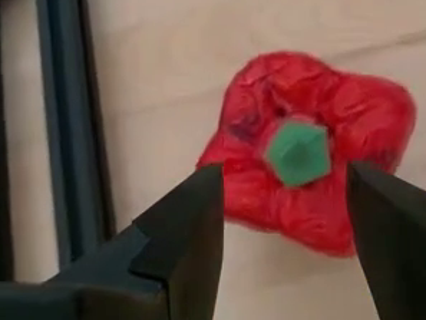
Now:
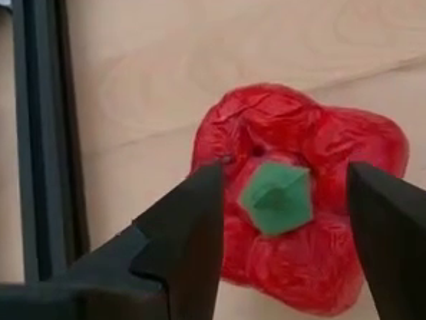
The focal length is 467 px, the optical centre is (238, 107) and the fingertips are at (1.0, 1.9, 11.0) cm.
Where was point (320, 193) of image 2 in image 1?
[337, 148]
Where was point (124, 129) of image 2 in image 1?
[143, 95]
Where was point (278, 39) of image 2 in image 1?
[292, 10]
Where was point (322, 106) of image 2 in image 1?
[339, 72]
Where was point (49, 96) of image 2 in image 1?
[74, 62]
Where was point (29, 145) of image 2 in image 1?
[55, 108]
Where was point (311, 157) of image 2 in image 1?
[330, 117]
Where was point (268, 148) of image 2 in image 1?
[290, 109]
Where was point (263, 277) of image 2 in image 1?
[285, 223]
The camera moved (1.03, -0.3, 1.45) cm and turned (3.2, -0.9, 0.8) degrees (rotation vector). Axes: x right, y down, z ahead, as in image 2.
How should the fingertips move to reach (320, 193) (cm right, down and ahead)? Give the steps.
In image 1: (337, 148)
Lens distortion: small
With the camera's turn undone = (337, 148) rotated by (-3.2, 0.9, -0.8) degrees = (346, 173)
Parallax in x = 346 - 320 = 26 px
Pixels from centre = 346 - 238 = 108 px
Depth = (focal length × move right - pixels from centre × move ahead) / parallax = (467 × 1.03 - 108 × 1.45) / 26 = (481.01 - 156.6) / 26 = 324.41 / 26 = 12.5 cm
Right of the camera = (x - centre x) × depth / focal length = (320 - 238) × 12.5 / 467 = 2.2 cm
Down from the camera = (y - centre y) × depth / focal length = (193 - 107) × 12.5 / 467 = 2.3 cm
Offset = (right, down, depth) - fingertips = (2.2, 2.3, 12.5) - (1.0, 1.9, 11.0) = (1.2, 0.4, 1.5) cm
Is that point where the fingertips would close? maybe
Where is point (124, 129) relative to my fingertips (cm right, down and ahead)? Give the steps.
In image 1: (143, 95)
Lens distortion: small
With the camera's turn undone = (143, 95) rotated by (-3.2, 0.9, -0.8) degrees = (151, 122)
Parallax in x = 151 - 124 = 27 px
Pixels from centre = 151 - 238 = -87 px
Depth = (focal length × move right - pixels from centre × move ahead) / parallax = (467 × 1.03 - (-87) × 1.45) / 27 = (481.01 - (-126.15)) / 27 = 607.16 / 27 = 22.5 cm
Right of the camera = (x - centre x) × depth / focal length = (124 - 238) × 22.5 / 467 = -5.5 cm
Down from the camera = (y - centre y) × depth / focal length = (129 - 107) × 22.5 / 467 = 1.1 cm
Offset = (right, down, depth) - fingertips = (-5.5, 1.1, 22.5) - (1.0, 1.9, 11.0) = (-6.5, -0.8, 11.5) cm
Is that point where the fingertips would close? no
